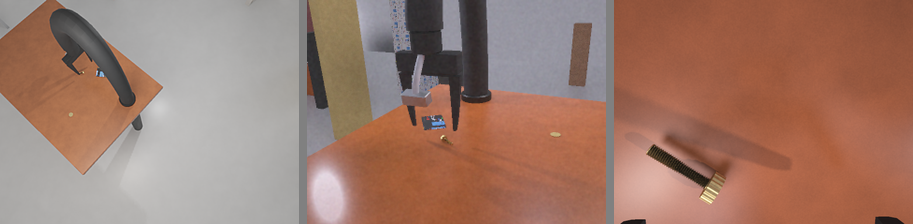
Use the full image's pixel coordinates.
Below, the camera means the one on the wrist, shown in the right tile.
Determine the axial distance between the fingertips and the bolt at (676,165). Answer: 0.018 meters
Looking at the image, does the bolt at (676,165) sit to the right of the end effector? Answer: Nope
